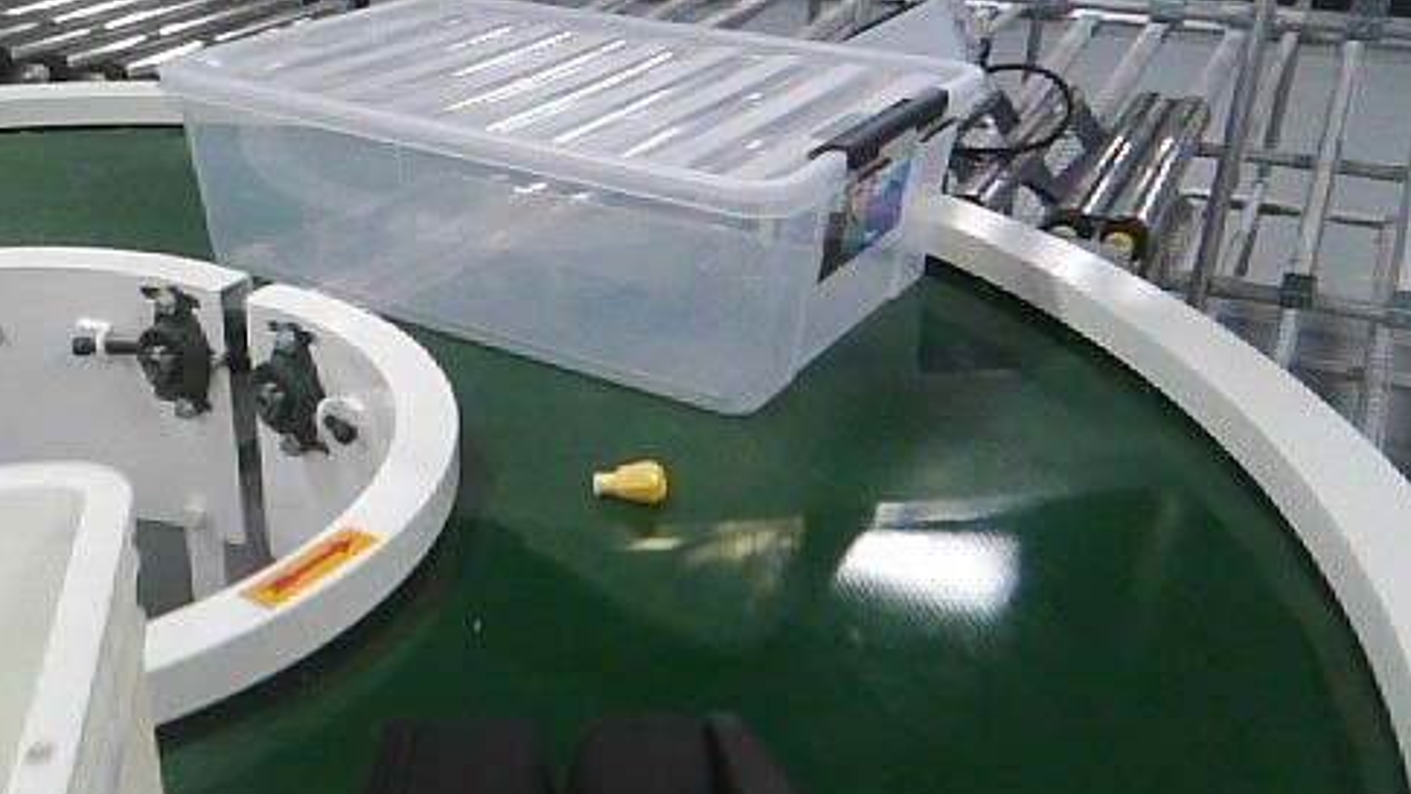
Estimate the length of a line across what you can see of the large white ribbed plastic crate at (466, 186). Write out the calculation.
Physical size ≈ 61.4 cm
Edge pixels: (197, 152), (922, 244)
Size in the image = √((922 - 197)² + (244 - 152)²) = 731 px
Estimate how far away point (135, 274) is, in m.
1.20
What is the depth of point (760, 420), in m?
0.99
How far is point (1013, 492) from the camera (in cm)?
89.3
